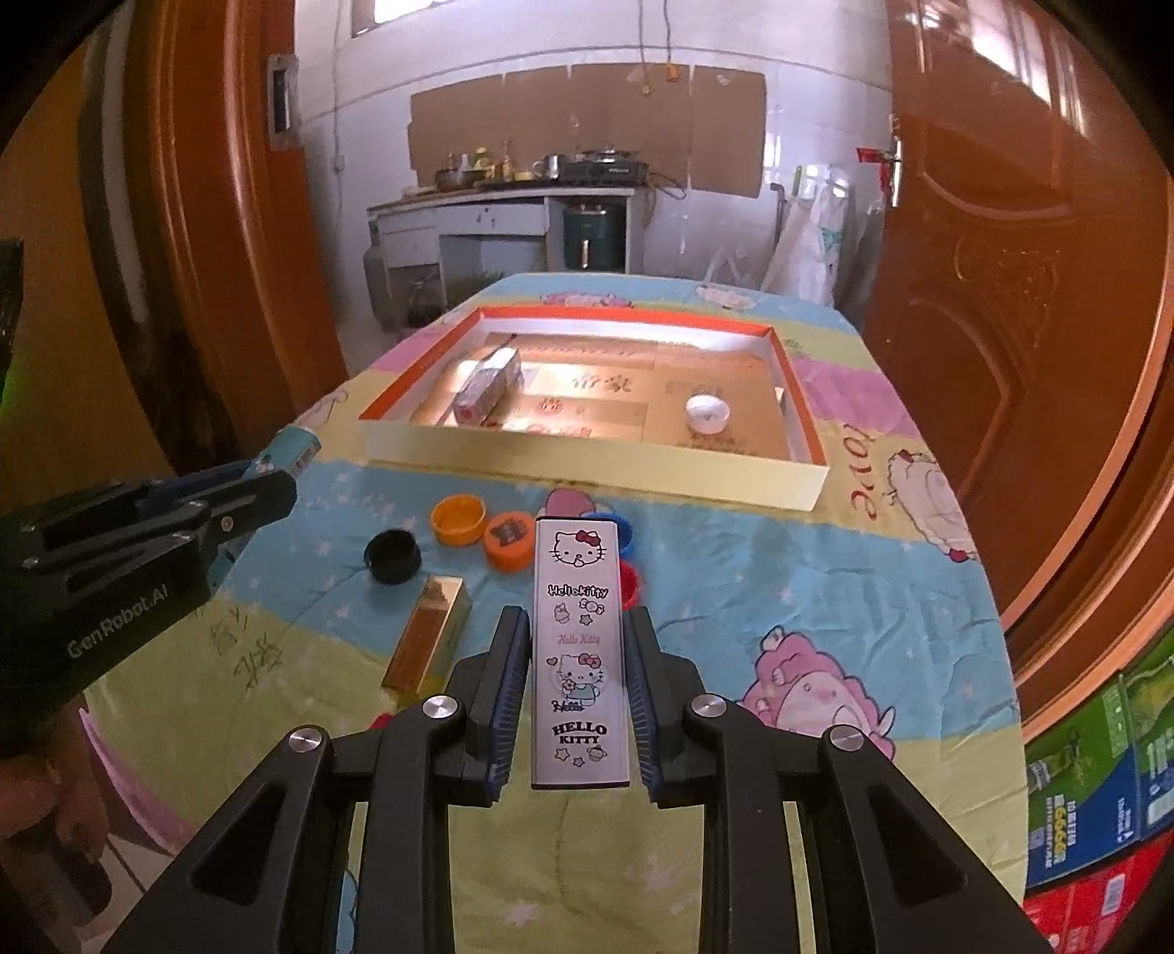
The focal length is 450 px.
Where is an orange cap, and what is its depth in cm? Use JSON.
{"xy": [507, 541], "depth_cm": 22.2}
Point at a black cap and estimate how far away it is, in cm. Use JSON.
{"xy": [393, 555], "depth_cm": 22.1}
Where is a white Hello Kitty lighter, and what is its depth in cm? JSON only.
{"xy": [580, 697], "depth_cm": 10.8}
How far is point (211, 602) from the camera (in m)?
0.20
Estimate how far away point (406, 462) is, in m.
0.29
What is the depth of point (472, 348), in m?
0.42
